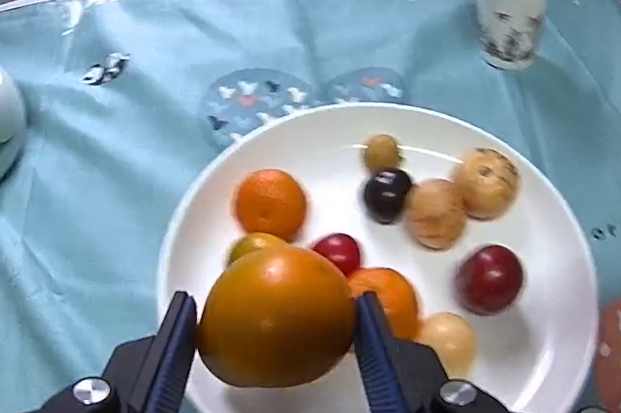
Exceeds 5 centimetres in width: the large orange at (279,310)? no
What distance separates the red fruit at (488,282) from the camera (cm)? about 23.0 centimetres
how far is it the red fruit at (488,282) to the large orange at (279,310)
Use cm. about 17.1 centimetres
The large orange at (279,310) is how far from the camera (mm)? about 105 millimetres
